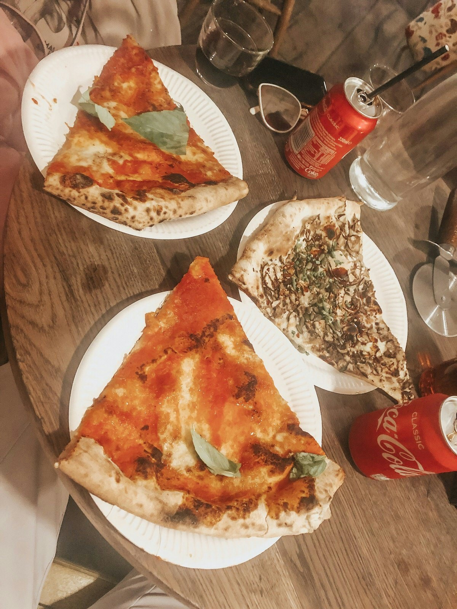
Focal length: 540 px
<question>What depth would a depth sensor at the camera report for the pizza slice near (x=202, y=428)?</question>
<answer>0.454 m</answer>
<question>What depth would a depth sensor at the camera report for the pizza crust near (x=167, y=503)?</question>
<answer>0.411 m</answer>
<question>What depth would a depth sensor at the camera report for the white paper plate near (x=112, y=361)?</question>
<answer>0.433 m</answer>
